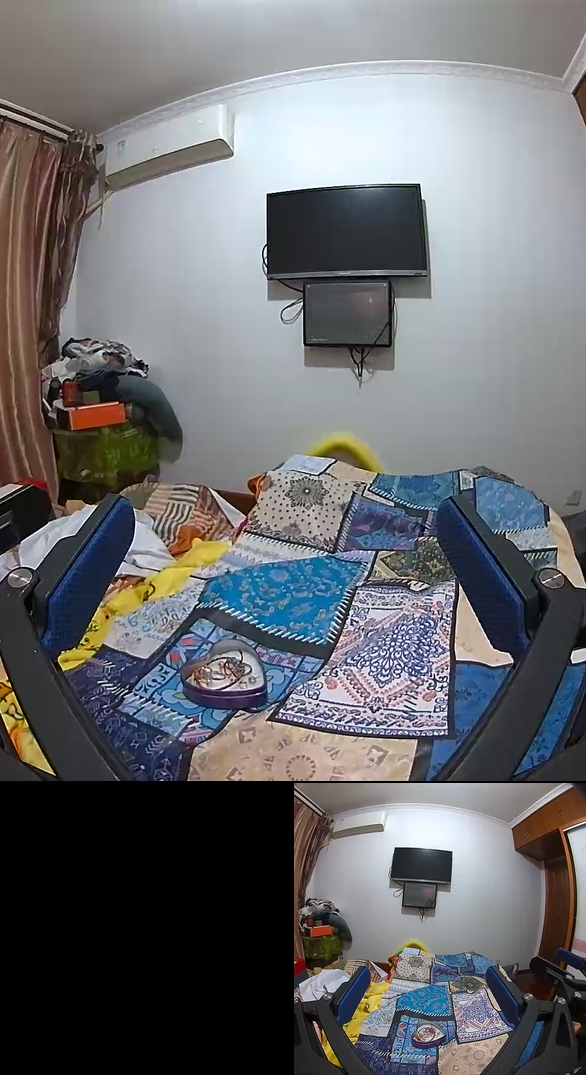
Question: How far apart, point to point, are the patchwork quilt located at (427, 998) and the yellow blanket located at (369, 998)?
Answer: 27.1 cm

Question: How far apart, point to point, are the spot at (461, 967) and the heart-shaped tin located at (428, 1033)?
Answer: 69.5 cm

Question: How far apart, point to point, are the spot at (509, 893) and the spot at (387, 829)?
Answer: 196.6 cm

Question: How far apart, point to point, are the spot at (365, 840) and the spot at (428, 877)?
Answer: 106.8 cm

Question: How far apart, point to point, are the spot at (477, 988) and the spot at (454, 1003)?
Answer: 21.6 cm

